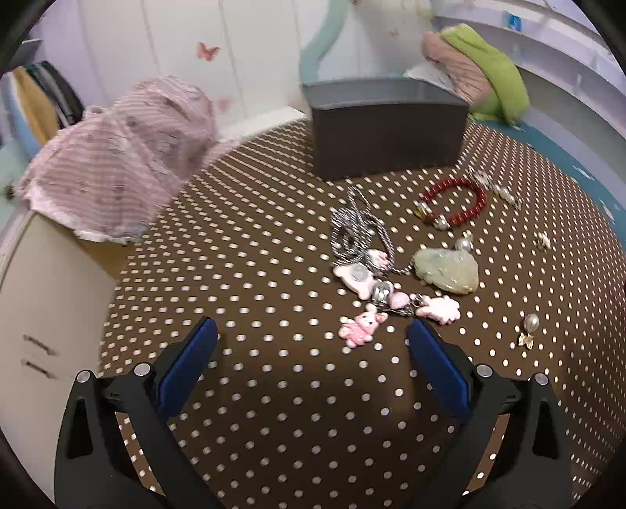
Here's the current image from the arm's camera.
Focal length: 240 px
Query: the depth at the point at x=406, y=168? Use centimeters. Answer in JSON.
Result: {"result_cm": 19.8}
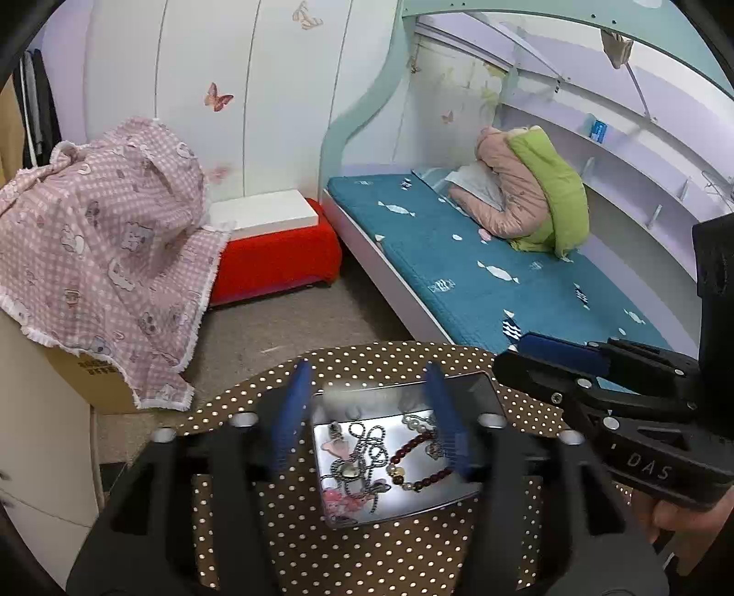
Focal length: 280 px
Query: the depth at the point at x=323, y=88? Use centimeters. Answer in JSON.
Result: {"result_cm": 99.8}
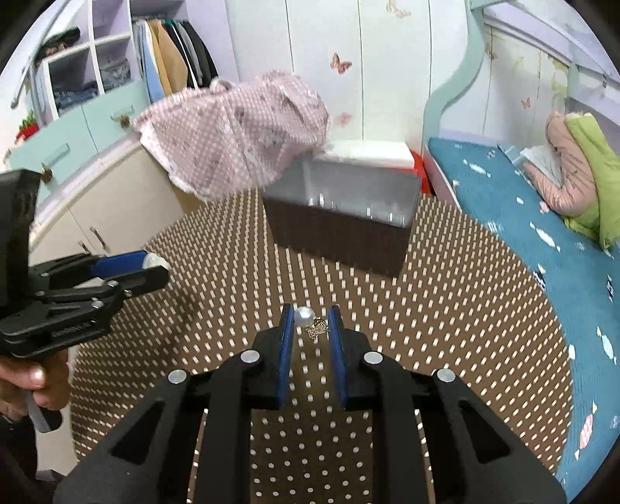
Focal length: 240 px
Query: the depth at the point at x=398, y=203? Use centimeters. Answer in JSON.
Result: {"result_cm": 19.2}
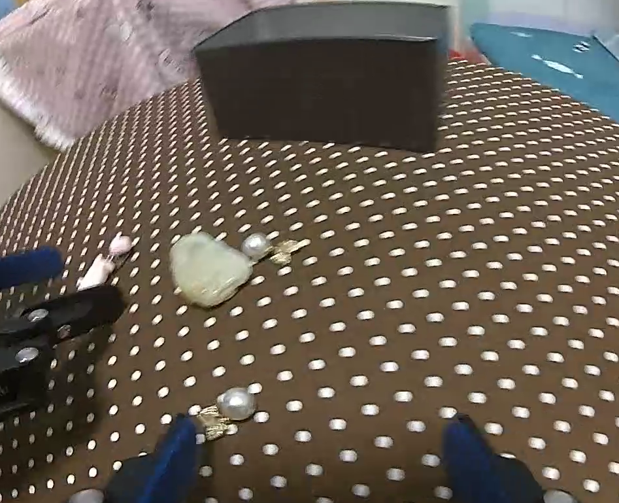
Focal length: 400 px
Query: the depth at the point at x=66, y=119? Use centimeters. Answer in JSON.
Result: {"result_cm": 80.3}
